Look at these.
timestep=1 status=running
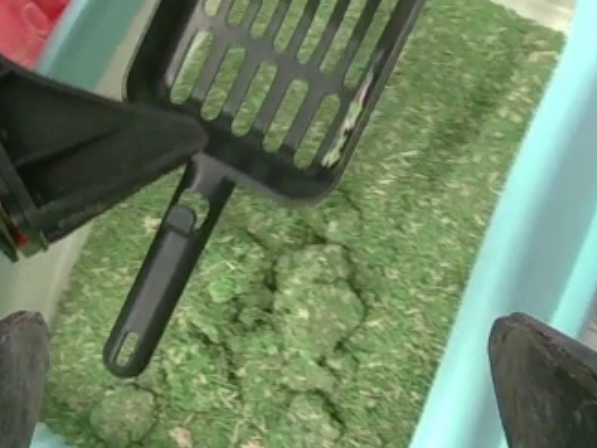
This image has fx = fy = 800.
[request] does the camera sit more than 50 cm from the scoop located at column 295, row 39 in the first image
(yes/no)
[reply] no
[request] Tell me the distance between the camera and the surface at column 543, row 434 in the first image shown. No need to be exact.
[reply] It's about 12 cm away.
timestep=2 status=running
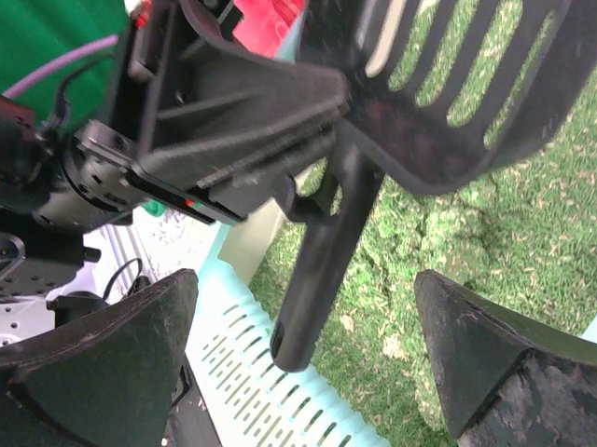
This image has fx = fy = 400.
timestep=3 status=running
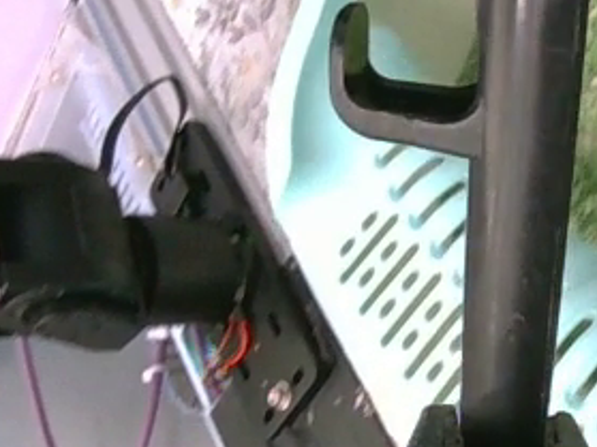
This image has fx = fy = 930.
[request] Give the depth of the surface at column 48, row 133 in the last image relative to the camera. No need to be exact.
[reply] Estimated at 79 cm.
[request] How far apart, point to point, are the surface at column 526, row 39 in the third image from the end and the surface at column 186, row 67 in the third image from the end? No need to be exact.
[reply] Best guess: 25 cm.
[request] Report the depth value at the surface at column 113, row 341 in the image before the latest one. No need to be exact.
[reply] Roughly 9 cm from the viewpoint.
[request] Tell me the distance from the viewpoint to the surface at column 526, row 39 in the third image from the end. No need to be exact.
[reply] I'd say 50 cm.
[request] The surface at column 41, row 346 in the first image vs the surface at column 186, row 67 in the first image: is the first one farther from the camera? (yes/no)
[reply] no
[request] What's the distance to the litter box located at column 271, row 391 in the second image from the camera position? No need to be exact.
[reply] Approximately 30 cm.
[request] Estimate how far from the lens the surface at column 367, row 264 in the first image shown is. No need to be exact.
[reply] I'd estimate 48 cm.
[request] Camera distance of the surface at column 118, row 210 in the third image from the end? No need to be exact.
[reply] 53 cm or so.
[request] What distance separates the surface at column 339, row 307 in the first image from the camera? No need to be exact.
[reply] It's 46 cm away.
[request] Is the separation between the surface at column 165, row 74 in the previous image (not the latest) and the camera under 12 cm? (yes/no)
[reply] no
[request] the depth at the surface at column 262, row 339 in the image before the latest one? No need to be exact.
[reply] It's 32 cm away.
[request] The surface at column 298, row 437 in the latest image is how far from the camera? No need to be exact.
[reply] About 51 cm.
